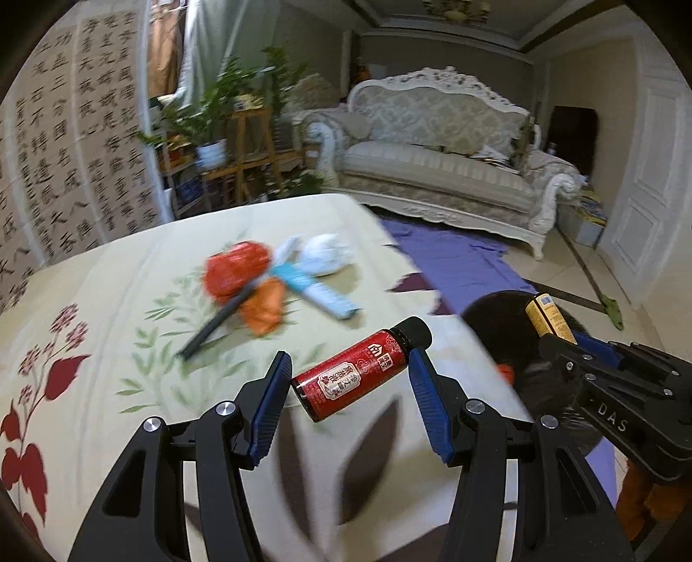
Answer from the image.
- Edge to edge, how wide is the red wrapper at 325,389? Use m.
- 0.022 m
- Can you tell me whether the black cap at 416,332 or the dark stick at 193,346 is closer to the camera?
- the black cap
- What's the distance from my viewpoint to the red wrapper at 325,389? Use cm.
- 10.4 cm
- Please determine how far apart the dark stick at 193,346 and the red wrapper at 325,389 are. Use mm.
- 131 mm
